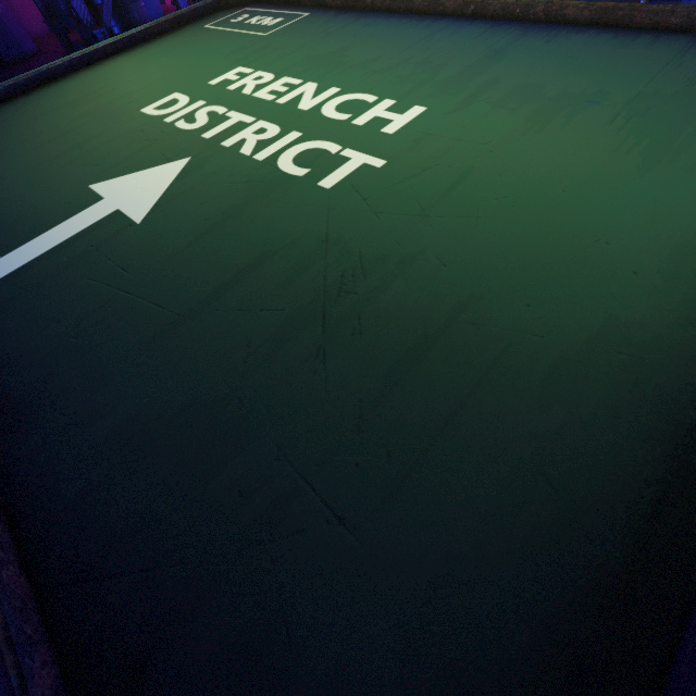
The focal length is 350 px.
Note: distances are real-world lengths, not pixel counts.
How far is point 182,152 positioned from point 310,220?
162 centimetres

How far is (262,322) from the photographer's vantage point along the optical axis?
1718 mm

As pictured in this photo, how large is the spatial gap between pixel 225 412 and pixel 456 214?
160cm

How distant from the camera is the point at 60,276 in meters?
2.17

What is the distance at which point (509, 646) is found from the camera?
3.08ft

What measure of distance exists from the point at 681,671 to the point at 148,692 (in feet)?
4.57

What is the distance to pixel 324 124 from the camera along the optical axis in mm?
2816

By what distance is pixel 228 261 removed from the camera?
6.62 feet

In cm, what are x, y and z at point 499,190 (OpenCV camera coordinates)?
(88, -92, 203)

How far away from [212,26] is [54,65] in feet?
7.14

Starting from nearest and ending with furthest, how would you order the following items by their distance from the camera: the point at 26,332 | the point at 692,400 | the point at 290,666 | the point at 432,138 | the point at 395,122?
1. the point at 290,666
2. the point at 692,400
3. the point at 26,332
4. the point at 432,138
5. the point at 395,122

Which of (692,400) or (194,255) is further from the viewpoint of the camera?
(194,255)

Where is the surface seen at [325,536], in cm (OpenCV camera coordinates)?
(-7, 62, 115)

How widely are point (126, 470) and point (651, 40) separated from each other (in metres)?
4.70

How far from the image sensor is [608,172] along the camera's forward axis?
6.50ft

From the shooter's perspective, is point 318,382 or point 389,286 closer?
point 318,382

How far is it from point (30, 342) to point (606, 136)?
3.58 meters

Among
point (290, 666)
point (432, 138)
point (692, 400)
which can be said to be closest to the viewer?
point (290, 666)

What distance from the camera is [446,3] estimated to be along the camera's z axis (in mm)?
3826

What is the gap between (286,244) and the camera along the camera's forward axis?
203cm

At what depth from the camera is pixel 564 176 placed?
79.3 inches

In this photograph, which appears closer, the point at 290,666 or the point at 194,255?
the point at 290,666

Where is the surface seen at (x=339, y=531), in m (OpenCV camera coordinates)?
(-0.03, 0.61, 1.15)
